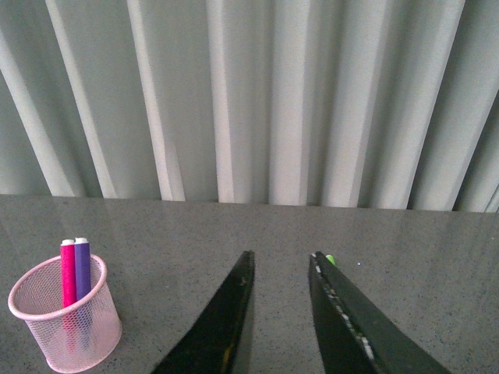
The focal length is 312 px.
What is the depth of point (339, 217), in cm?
60.4
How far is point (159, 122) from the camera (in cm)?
56.3
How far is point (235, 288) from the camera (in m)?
0.078
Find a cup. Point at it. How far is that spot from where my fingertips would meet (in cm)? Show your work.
Where the fingertips would meet: pixel (274, 260), depth ≈ 10.0 cm
Cup: pixel (67, 316), depth ≈ 29.3 cm
Ahead = object depth - fingertip depth = 29.3 - 10.0 = 19.3 cm
Right of the fingertips ≈ -18.2 cm
Down from the fingertips ≈ 9.8 cm
Straight-line distance = √(ahead² + right² + down²) = √(19.3² + (-18.2)² + 9.8²) = 28.3 cm
